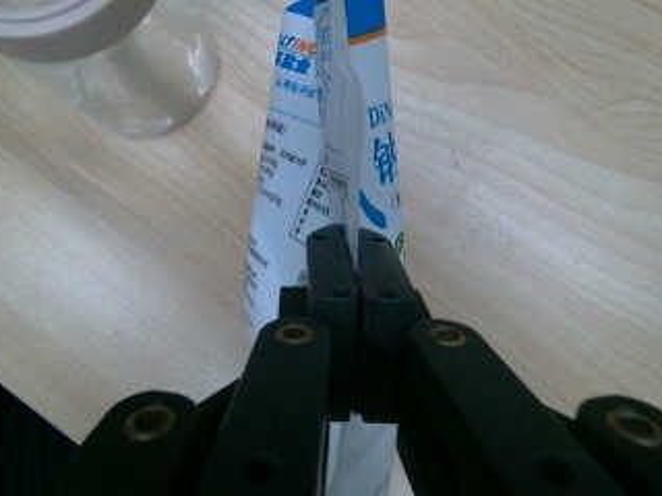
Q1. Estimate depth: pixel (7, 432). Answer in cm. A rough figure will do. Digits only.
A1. 25

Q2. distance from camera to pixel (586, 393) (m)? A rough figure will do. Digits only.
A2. 0.21

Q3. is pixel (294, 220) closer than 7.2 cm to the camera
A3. no

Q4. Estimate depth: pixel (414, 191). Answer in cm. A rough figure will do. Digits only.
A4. 22

